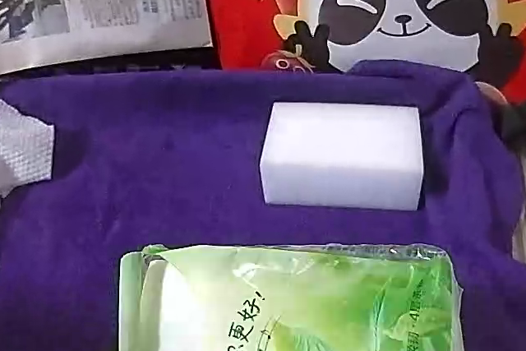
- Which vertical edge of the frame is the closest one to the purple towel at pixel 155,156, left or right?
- Left
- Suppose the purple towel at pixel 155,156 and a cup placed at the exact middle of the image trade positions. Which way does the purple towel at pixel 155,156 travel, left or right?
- Right
